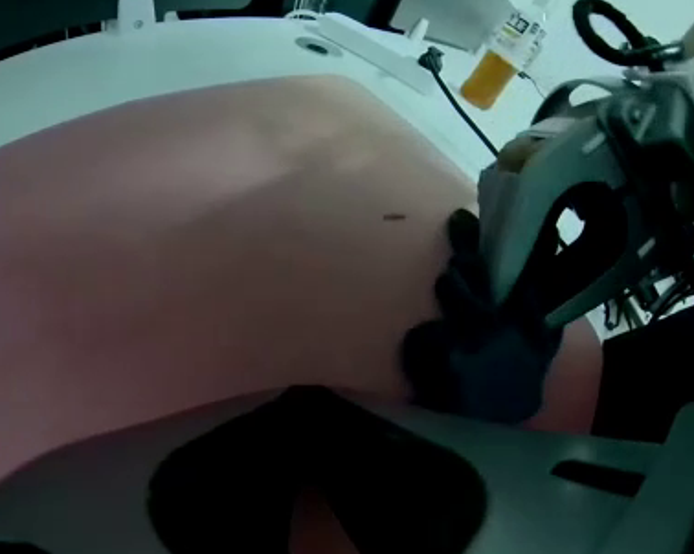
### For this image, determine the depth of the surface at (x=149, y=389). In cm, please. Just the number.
8.5

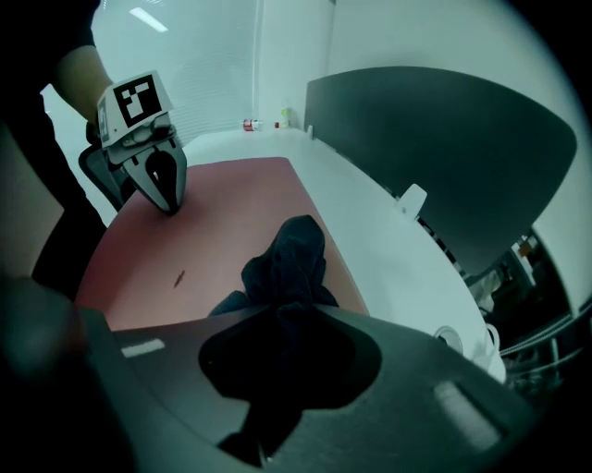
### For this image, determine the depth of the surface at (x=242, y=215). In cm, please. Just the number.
18.3

